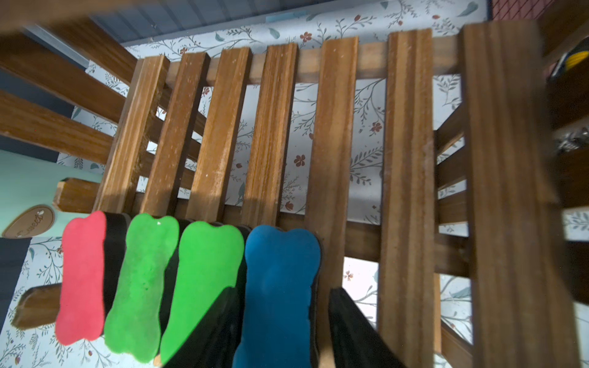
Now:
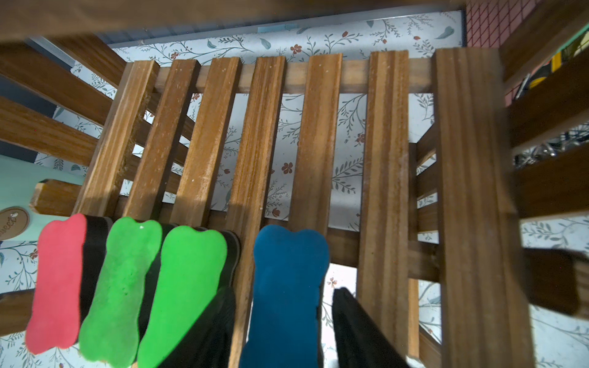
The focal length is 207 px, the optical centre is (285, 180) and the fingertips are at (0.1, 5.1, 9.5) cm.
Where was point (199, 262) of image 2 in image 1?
[217, 258]
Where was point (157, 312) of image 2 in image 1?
[177, 307]
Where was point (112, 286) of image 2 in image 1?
[133, 281]
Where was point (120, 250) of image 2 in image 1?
[139, 246]
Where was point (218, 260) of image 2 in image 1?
[235, 255]
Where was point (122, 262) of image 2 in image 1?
[142, 258]
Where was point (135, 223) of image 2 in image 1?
[152, 219]
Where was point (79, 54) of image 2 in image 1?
[91, 53]
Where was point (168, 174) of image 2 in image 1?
[182, 169]
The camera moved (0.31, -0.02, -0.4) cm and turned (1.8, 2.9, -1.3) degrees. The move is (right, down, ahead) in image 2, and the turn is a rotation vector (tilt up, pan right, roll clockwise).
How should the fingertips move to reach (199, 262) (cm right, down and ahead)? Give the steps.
In image 1: (217, 258)
Lens distortion: small
Without the rotation = (217, 258) rotated by (-1.8, -2.9, 1.3) degrees = (202, 265)
Disparity in x = 202 − 199 = 3 px, too small to triangulate
Estimated depth ≈ 10.8 cm
Right of the camera ≈ -4.5 cm
Down from the camera ≈ 4.0 cm
From the fingertips = (right, down, depth) − fingertips = (-4.5, 4.0, 10.8) − (0.1, 5.1, 9.5) = (-4.6, -1.1, 1.3) cm
Would the fingertips close on that exact spot? no
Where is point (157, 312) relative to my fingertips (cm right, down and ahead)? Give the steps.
In image 1: (177, 307)
Lens distortion: small
Without the rotation = (177, 307) rotated by (-1.8, -2.9, 1.3) degrees = (158, 317)
Disparity in y = 317 − 312 = 5 px, too small to triangulate
Estimated depth ≈ 10.5 cm
Right of the camera ≈ -6.5 cm
Down from the camera ≈ 6.3 cm
From the fingertips = (right, down, depth) − fingertips = (-6.5, 6.3, 10.5) − (0.1, 5.1, 9.5) = (-6.6, 1.2, 1.0) cm
Would the fingertips close on that exact spot? no
